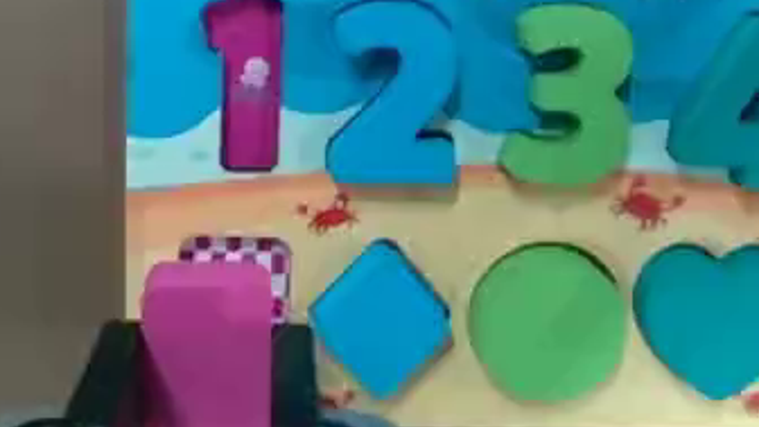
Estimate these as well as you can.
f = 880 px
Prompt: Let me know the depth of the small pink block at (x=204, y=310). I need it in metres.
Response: 0.149 m.

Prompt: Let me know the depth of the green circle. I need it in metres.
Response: 0.204 m.

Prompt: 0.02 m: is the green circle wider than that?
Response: Yes

